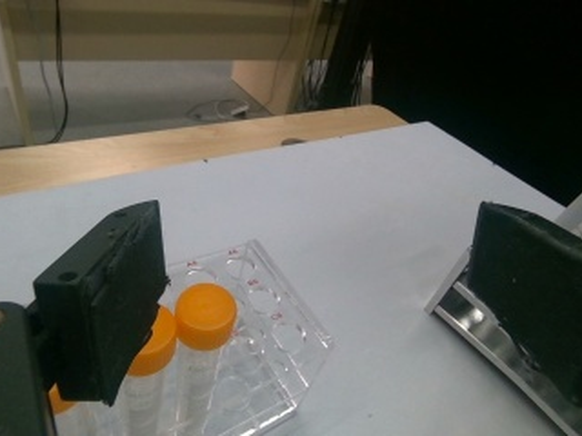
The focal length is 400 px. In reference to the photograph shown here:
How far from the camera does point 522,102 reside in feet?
3.53

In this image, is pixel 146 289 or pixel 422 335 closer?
pixel 146 289

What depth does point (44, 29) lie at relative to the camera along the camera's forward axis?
121.7 centimetres

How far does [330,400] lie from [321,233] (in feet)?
0.52

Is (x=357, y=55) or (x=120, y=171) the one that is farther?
(x=357, y=55)

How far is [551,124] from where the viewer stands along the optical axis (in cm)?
102.8

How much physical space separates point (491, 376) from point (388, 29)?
55.48 inches

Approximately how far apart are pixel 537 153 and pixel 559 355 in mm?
1183

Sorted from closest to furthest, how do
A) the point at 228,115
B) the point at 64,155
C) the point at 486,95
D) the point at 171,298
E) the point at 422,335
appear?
1. the point at 171,298
2. the point at 422,335
3. the point at 64,155
4. the point at 486,95
5. the point at 228,115

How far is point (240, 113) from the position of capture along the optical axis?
6.694 feet

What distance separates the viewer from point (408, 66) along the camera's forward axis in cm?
139.2

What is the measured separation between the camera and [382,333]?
11.69 inches

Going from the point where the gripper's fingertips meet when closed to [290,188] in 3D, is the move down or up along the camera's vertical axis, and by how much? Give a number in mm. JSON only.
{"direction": "up", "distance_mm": 33}

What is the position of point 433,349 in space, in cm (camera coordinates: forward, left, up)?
(29.7, -10.6, -9.8)

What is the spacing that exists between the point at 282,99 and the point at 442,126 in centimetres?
86.5

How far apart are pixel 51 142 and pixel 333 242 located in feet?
4.97

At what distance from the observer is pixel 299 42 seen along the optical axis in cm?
174.2

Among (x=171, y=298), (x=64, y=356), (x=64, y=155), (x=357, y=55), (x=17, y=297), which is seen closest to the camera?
(x=64, y=356)

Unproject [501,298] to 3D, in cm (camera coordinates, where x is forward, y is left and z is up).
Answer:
(9.2, -4.8, -1.9)

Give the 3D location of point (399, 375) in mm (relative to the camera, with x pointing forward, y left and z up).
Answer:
(273, -74, -108)

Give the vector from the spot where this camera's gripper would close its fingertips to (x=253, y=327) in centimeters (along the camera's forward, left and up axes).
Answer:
(7.9, 2.4, -5.1)

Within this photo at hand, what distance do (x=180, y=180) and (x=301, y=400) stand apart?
0.771ft

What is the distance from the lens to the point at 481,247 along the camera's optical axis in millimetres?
99

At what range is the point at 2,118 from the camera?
1.60 meters

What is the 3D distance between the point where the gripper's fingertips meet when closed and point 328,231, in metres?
0.26

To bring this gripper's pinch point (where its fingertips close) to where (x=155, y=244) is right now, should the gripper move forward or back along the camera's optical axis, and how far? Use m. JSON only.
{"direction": "back", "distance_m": 0.022}

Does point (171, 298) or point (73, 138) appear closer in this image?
point (171, 298)
